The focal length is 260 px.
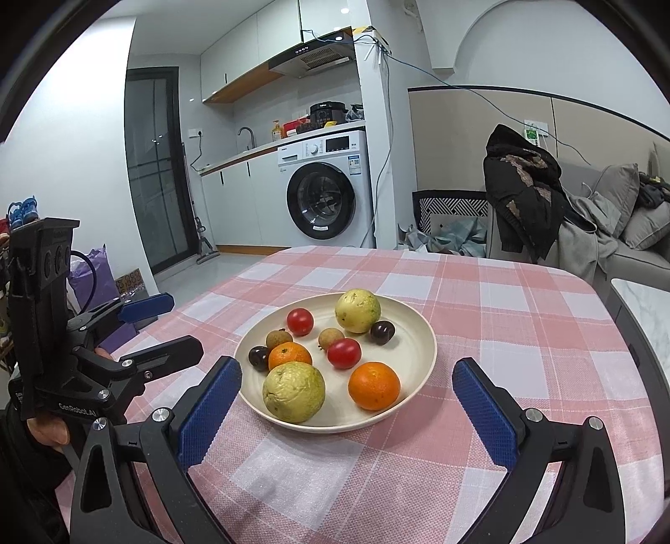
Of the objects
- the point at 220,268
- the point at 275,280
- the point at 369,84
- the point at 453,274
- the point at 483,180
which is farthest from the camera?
the point at 220,268

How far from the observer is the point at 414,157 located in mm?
1598

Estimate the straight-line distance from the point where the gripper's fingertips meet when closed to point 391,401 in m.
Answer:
0.07

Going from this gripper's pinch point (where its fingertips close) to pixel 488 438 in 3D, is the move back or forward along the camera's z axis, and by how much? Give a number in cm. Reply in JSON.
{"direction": "back", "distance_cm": 6.0}

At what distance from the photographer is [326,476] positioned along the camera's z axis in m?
0.14

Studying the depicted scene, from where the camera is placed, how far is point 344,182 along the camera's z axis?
1.32 meters

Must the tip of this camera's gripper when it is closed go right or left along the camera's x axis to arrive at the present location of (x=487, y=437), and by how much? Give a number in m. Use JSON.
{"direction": "right", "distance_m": 0.049}

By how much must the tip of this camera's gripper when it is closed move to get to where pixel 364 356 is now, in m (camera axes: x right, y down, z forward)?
(0.017, 0.030, 0.122)

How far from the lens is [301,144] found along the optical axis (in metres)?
1.36

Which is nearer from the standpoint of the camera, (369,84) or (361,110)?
(369,84)

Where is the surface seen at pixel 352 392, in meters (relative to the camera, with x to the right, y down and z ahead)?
(0.004, 0.079, 0.186)

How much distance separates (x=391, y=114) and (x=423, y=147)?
50.4 cm

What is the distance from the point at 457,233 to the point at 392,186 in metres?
0.63

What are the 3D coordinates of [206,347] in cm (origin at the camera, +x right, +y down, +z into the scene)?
(-18.1, 7.4, 29.1)

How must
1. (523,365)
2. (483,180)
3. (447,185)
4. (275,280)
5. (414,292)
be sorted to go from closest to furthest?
(523,365)
(414,292)
(275,280)
(483,180)
(447,185)

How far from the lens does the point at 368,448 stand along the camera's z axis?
0.530ft

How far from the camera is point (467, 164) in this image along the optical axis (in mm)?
1474

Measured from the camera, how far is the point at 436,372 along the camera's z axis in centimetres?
22.1

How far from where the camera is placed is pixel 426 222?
1.76m

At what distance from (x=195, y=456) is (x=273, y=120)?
2.62 metres

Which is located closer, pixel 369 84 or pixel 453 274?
pixel 453 274

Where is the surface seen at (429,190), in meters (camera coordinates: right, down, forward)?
(0.584, -0.697, 1.646)

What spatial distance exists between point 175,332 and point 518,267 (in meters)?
0.59

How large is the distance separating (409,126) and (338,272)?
1540 mm

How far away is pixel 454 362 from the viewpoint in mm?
229

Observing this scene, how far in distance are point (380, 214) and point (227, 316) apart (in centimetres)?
119.0

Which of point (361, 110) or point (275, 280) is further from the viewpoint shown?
point (361, 110)
